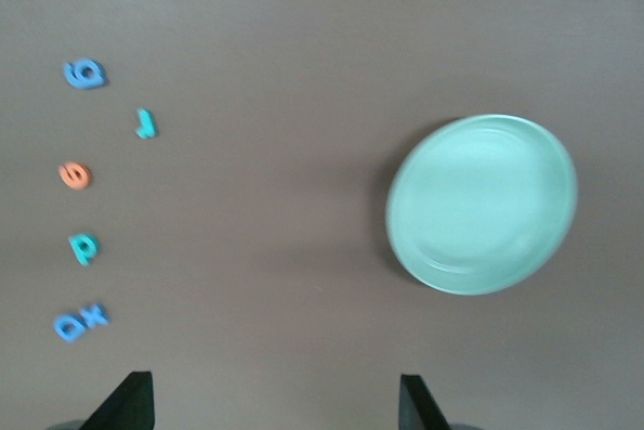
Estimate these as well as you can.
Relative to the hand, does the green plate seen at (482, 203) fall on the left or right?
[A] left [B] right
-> B
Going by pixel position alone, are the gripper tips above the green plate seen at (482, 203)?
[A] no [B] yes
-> A
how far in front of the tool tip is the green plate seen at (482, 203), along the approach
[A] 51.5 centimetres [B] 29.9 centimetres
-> B
